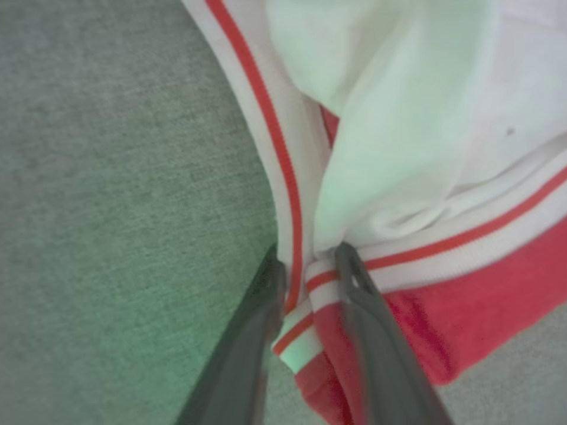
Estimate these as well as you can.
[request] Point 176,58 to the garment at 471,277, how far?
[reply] Best guess: 4.7 inches.
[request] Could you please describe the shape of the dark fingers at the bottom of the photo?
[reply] They are long and narrow, tapering towards the tips.
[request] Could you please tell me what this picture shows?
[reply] A two-fingered gripper is at a crumpled red and white piece of fabric with striped trim, lying on a grey-green surface.
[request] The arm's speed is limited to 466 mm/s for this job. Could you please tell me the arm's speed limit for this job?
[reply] 466 mm/s
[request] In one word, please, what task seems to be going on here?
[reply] Grasping
